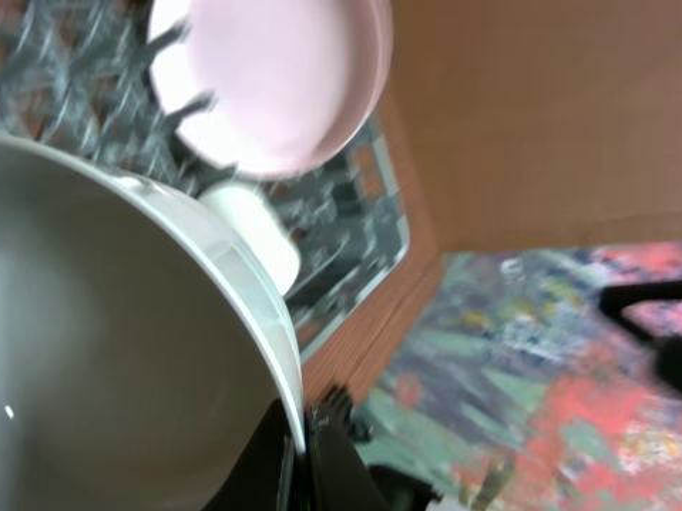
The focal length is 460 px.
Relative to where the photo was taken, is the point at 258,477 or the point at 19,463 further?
the point at 19,463

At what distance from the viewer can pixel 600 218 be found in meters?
0.751

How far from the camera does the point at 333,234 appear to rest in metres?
0.556

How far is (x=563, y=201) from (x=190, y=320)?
0.756m

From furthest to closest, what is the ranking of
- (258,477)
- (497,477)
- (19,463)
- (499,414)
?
(497,477), (499,414), (19,463), (258,477)

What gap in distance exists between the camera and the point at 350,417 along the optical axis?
0.574 meters

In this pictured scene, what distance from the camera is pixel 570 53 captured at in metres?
0.662

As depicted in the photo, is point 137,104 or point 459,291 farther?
point 459,291

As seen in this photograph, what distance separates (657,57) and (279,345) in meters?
0.729

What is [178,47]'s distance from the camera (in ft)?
1.142

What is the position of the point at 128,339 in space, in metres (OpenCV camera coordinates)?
(-0.061, 0.024, 0.128)

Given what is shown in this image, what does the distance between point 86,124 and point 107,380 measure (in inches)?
10.72

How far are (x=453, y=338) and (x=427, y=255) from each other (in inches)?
9.55

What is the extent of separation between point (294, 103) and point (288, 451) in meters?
0.339

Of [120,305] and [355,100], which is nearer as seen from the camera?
[120,305]

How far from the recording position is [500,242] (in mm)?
846

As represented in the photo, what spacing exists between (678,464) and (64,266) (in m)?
1.097

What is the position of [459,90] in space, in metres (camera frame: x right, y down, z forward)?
(0.186, -0.263, 0.754)

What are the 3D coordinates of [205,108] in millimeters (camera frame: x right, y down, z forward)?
(-106, -114, 352)

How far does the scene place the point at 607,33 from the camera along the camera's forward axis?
63.4 cm

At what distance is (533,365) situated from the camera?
0.940 meters

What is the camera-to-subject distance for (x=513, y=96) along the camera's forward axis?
0.722 metres

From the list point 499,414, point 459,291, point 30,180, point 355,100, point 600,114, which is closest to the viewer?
point 30,180
